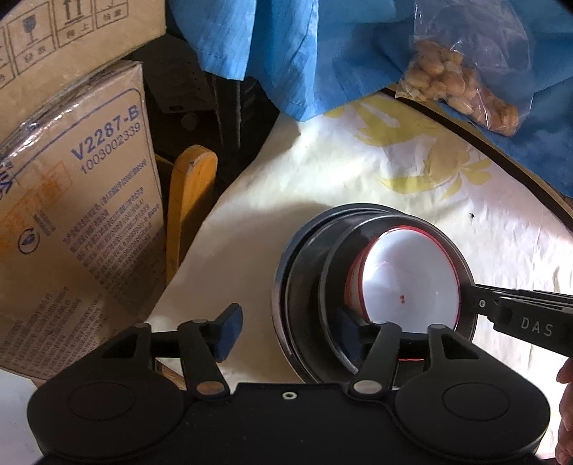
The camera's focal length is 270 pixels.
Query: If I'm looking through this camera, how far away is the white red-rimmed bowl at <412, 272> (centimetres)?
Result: 18.0
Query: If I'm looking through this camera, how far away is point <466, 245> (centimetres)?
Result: 24.8
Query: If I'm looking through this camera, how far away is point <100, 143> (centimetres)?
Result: 11.8
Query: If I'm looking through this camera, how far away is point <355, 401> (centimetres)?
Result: 5.5
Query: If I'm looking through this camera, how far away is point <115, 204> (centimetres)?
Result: 15.6
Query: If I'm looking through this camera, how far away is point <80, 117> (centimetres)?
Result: 9.5
